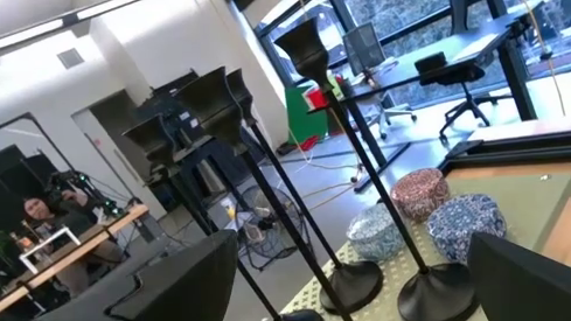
I'd like to know the distance between point (140, 206) and point (452, 50). Measure in meters. Reply in plain English.
The distance of point (140, 206) from point (452, 50) is about 2.43 metres.
What is the direct line distance between point (21, 298) and point (189, 46), in meters? Reply in plain English.
Taking depth into account, point (21, 298) and point (189, 46) are 3.23 metres apart.
dist point (528, 167) to point (324, 139), in meters? Reply in plain English.
The distance separating point (528, 167) and point (324, 139) is roughly 4.46 metres.
